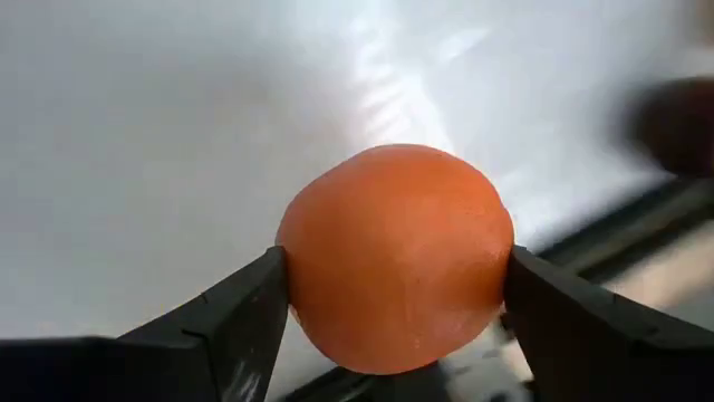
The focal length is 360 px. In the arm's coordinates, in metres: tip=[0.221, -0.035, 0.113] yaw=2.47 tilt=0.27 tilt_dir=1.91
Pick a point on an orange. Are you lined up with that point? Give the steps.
Orange: at (395, 232)
Going straight down, the gripper lands at: (395, 264)
Error right in the image: about -0.006 m
Error up in the image: about 0.022 m
Image right, in the arm's axes = (cos(yaw), sin(yaw)) = (cos(2.47), sin(2.47)) = (-0.783, 0.622)
Image up, in the arm's axes = (-sin(yaw), cos(yaw)) = (-0.622, -0.783)
Move = error right * image right + error up * image up = -0.006 * (-0.783, 0.622) + 0.022 * (-0.622, -0.783) = (-0.009, -0.021) m
New position = tip + move = (0.221, -0.035) + (-0.009, -0.021) = (0.212, -0.056) m
Length of the move = sqrt((-0.009)^2 + (-0.021)^2) = 0.023 m
Lined up (within 0.02 m)? 0.023 >= 0.02, so no
